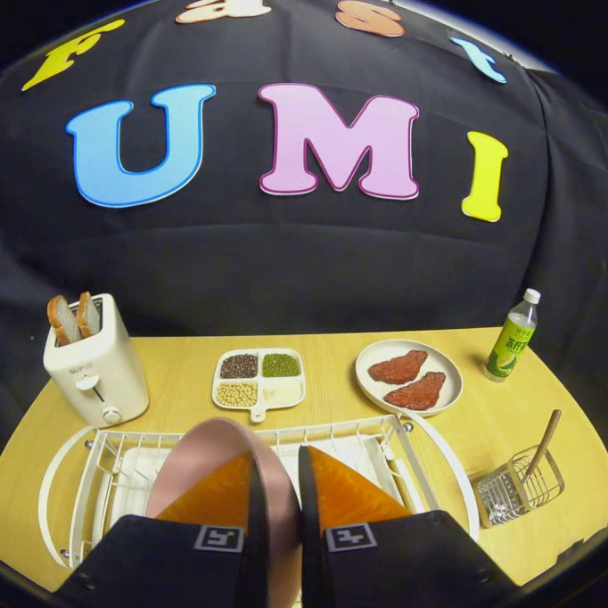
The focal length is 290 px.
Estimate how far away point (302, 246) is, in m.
0.582
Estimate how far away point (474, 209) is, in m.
0.573
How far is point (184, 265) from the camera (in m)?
0.566
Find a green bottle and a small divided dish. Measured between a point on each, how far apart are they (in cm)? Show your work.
Green bottle: at (521, 319), depth ≈ 39.0 cm
Small divided dish: at (256, 393), depth ≈ 46.6 cm
Gap in the image plane ≈ 48.6 cm
Depth gap = 46.6 - 39.0 = 7.6 cm
Distance = sqrt(gap in the image plane^2 + depth gap^2) = sqrt(48.6^2 + 7.6^2) = 49.2 cm
